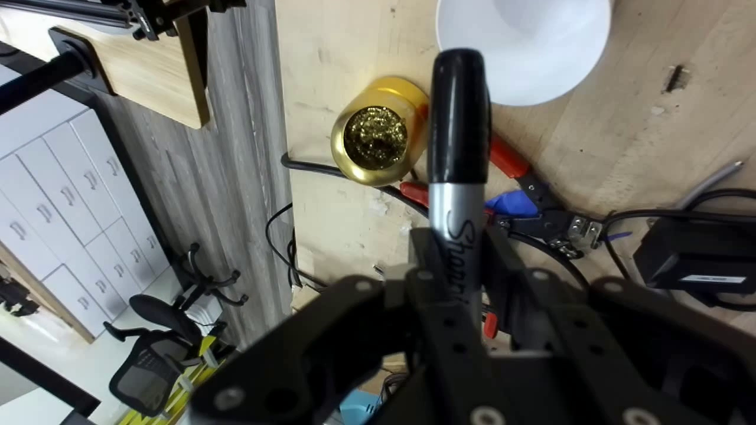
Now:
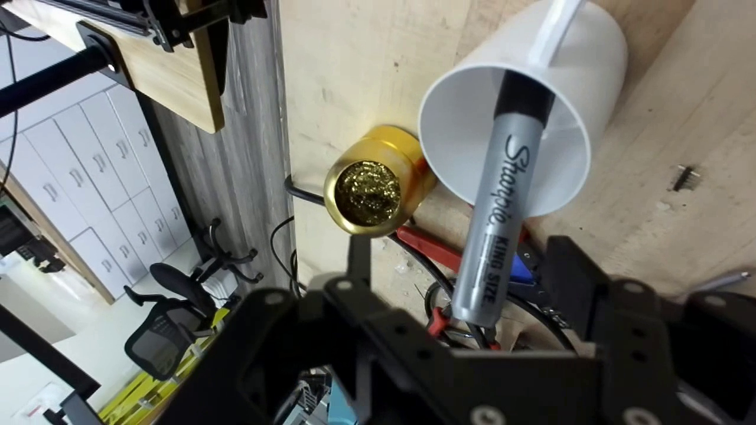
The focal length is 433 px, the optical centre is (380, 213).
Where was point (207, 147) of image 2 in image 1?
[180, 170]
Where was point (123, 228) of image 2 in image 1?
[97, 262]
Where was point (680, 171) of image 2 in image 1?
[672, 71]
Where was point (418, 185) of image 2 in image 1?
[422, 130]
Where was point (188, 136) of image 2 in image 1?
[159, 161]
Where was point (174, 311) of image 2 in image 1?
[159, 344]
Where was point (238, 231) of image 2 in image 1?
[219, 254]
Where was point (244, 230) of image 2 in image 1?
[225, 252]
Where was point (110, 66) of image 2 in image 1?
[87, 71]
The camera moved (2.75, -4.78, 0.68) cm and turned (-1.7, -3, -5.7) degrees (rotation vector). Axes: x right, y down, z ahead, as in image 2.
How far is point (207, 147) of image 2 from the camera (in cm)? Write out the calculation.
In image 1: (180, 170)
Lens distortion: small
With the camera's turn undone = (180, 170) rotated by (1.7, 3, 5.7) degrees = (212, 140)
Parallax in y = 140 - 147 = -7 px, too small to triangulate
Depth: about 281.6 cm
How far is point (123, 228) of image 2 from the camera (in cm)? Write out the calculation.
In image 1: (97, 262)
Lens distortion: small
With the camera's turn undone = (97, 262) rotated by (1.7, 3, 5.7) degrees = (126, 221)
Parallax in y = 221 - 228 = -7 px, too small to triangulate
Depth: about 325.3 cm
